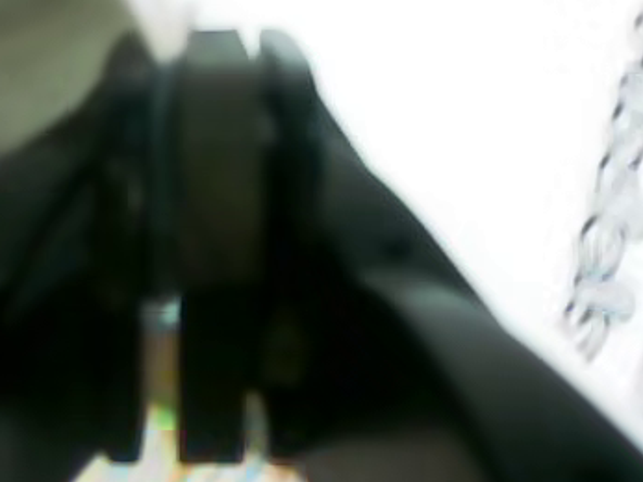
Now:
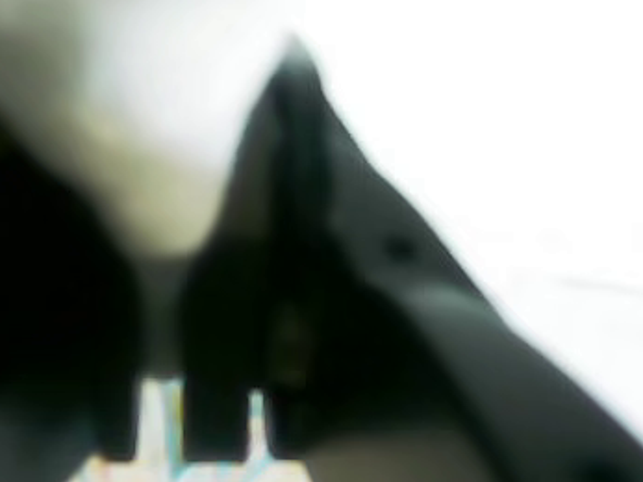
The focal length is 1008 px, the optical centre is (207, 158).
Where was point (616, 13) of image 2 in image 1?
out of view
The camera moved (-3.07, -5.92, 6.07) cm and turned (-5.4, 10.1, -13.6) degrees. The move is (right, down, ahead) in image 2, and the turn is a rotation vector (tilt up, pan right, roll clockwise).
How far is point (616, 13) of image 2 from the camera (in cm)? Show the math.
Match in image 1: out of view, so can't triangulate
Depth by eye ≈ 19.3 cm
